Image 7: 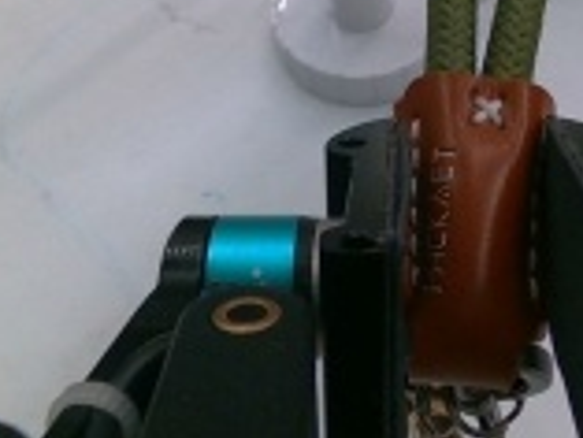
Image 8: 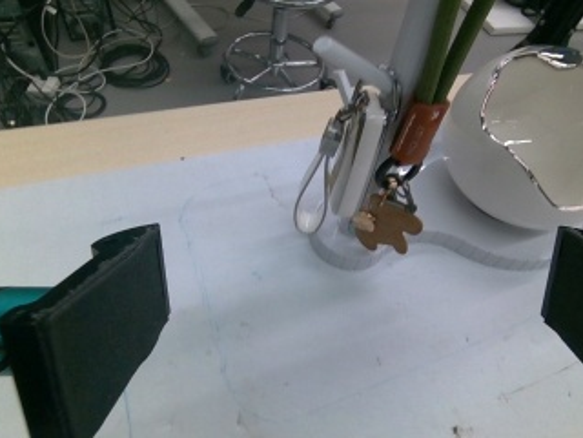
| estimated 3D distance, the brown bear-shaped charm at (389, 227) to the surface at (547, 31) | 53.6 inches |
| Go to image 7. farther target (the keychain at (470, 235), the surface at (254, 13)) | The surface at (254, 13) |
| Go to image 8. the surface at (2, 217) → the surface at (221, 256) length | 5.8 inches |
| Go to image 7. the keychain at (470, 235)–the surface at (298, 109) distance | 6.9 inches |
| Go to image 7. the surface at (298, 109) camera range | 10.3 inches |
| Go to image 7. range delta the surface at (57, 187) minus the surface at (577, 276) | 7.1 inches |
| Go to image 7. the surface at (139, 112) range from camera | 10.6 inches |
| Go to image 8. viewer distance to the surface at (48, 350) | 2.2 inches |
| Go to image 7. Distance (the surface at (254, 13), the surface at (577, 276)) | 8.4 inches |
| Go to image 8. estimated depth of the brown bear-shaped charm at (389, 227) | 9.5 inches |
